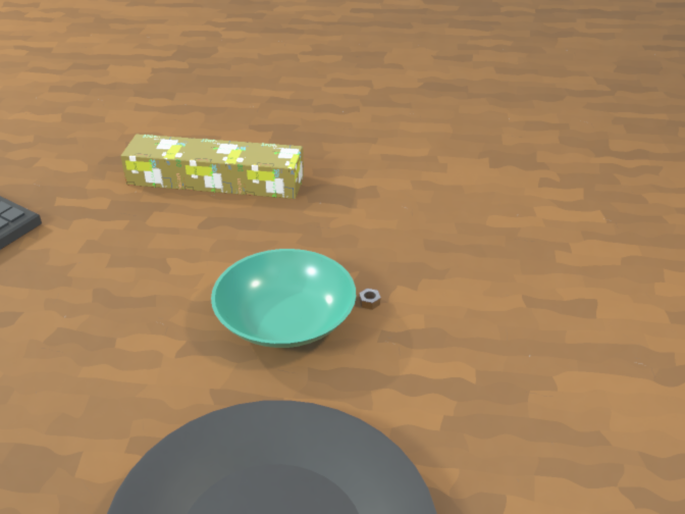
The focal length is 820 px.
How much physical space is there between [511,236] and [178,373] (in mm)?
334

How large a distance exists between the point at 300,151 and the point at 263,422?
334 mm

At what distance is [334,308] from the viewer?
0.675 metres

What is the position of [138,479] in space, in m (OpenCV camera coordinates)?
(-0.134, 0.146, 0.531)

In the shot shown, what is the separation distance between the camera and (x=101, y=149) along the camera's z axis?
899 mm

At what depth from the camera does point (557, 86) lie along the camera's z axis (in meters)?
1.008

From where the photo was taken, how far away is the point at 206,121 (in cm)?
94.6

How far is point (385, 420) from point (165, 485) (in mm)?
162

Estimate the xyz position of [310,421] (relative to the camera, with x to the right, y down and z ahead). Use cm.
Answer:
(-2.3, 11.5, 57.3)

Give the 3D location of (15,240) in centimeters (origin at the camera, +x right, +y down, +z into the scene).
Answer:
(-31.1, -1.6, 76.6)

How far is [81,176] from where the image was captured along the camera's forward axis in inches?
33.63

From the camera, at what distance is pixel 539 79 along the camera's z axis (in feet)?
3.359

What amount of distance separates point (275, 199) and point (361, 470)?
347 mm

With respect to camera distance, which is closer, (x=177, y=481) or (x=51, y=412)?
(x=177, y=481)

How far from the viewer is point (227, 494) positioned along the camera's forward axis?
1.768 ft

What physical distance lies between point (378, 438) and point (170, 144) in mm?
417

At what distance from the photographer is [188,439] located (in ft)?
1.834

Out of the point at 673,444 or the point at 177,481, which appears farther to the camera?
the point at 673,444

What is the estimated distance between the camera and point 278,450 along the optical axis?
1.847ft

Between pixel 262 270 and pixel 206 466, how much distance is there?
0.202m
